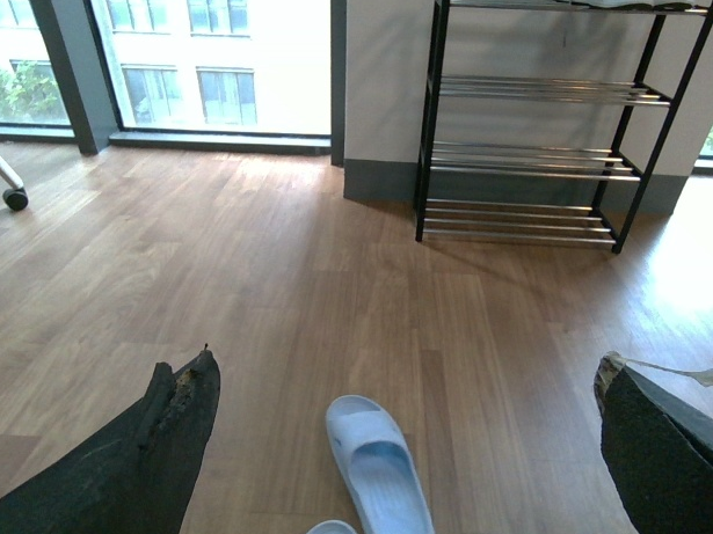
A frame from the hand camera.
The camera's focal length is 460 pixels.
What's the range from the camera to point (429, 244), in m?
Roughly 1.110 m.
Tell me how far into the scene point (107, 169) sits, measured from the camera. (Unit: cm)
Roughly 156.5 cm.
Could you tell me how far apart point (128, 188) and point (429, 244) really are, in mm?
Roughly 956 mm.
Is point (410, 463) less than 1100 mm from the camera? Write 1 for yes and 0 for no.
1
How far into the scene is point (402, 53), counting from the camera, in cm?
Roughly 110.9 cm.
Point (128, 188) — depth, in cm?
Roughly 143.1 cm.
